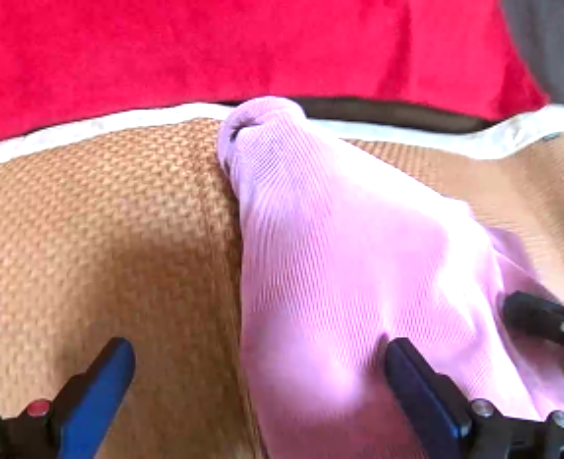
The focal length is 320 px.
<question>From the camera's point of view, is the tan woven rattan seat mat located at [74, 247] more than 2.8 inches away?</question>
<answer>yes</answer>
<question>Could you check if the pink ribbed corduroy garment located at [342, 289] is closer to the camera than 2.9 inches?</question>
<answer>no</answer>
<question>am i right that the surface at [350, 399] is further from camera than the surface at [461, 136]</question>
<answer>no</answer>
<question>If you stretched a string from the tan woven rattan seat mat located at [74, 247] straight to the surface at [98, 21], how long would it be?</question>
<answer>8.3 inches</answer>
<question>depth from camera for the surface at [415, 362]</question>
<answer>3.5 inches</answer>
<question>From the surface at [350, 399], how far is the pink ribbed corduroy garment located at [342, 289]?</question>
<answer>1.5 inches</answer>
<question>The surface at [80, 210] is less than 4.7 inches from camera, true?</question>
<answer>no</answer>
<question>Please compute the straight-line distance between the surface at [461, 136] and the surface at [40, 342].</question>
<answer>18.7 inches</answer>
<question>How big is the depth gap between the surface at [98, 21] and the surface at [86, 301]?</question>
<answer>2.7 inches</answer>
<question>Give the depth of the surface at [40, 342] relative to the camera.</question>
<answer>4.8 inches</answer>
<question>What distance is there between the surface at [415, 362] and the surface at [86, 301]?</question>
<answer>6.0 inches</answer>
